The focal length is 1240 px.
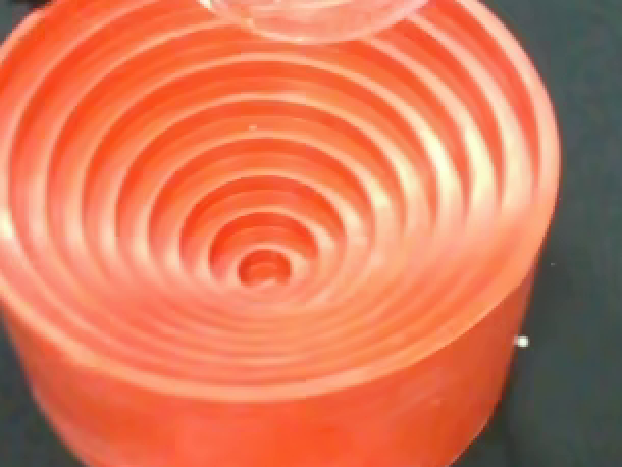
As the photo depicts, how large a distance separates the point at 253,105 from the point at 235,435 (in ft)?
0.219

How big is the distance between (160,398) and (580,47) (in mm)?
140

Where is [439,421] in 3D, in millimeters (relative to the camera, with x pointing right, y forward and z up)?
(20, 198, -30)

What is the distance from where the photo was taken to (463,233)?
197 mm

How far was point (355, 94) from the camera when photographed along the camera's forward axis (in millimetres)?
221

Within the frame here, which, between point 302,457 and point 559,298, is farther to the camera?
point 559,298

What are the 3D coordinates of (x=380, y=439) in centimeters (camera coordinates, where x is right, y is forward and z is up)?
(1.1, 19.1, -3.2)

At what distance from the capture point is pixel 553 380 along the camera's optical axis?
228 millimetres

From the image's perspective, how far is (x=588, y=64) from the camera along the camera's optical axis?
0.268 m

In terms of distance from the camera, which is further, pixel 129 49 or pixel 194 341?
pixel 129 49

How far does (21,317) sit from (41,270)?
12 millimetres

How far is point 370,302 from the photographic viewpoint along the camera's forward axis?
0.199 metres

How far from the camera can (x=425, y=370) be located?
180 mm

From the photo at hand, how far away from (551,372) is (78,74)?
100 mm

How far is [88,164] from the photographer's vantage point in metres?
0.208

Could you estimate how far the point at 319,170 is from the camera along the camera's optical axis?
22.6cm

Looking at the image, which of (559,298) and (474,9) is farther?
(559,298)
